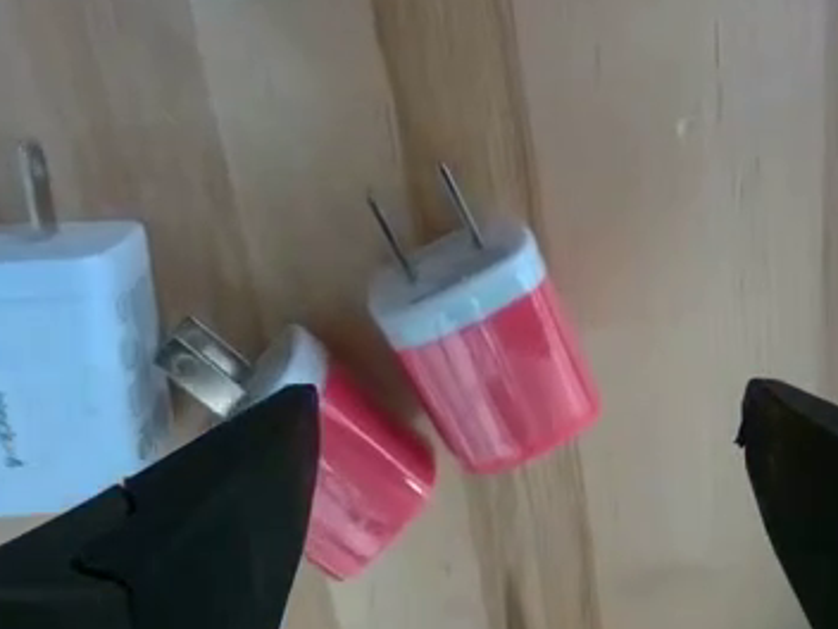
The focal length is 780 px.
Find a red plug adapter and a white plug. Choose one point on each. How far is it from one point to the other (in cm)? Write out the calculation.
Red plug adapter: at (465, 308), depth ≈ 12.2 cm
White plug: at (5, 308), depth ≈ 12.0 cm
Gap across the image ≈ 7.2 cm
Depth gap = 12.2 - 12.0 = 0.2 cm
Distance = √(gap across the image² + depth gap²) = √(7.2² + 0.2²) = 7.2 cm
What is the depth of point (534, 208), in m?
0.151
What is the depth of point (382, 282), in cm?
14.3
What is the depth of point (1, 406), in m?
0.125
